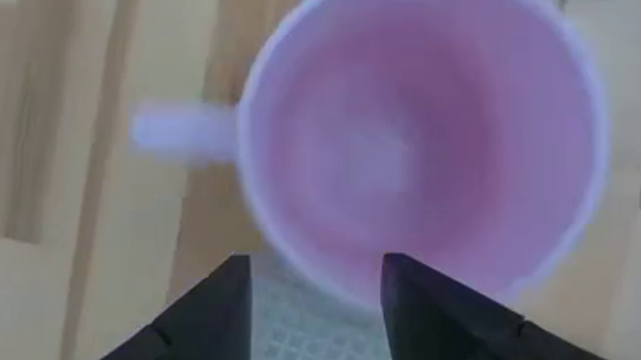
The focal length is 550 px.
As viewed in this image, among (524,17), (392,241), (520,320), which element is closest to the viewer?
(520,320)

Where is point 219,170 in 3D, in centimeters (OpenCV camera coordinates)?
(-4.2, -0.4, 22.0)

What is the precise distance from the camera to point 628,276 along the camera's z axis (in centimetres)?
22.6

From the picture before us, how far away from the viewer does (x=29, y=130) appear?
219mm

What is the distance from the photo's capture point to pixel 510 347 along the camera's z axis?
0.069m

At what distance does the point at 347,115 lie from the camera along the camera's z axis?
0.200 metres

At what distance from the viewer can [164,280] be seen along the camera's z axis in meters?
0.224

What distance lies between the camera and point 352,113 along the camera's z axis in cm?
20.0

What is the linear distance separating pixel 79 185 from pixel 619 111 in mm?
218

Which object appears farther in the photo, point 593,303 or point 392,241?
point 593,303

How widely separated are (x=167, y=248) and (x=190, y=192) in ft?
0.084

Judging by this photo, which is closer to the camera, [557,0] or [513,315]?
[513,315]

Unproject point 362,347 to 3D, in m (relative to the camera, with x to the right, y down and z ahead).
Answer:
(0.015, 0.064, 0.211)

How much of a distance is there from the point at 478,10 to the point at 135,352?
112 millimetres

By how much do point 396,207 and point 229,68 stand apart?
0.086 metres

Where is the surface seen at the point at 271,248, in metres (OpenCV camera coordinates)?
(-0.020, 0.028, 0.220)

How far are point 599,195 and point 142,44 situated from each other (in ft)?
0.629

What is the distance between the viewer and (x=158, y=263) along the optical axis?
22.3cm

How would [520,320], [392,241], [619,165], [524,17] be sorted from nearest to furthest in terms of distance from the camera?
[520,320], [524,17], [392,241], [619,165]

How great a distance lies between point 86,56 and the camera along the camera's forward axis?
21.7 cm

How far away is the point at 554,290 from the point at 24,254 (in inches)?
8.68

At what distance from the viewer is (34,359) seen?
8.94 inches

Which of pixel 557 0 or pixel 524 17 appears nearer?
pixel 524 17
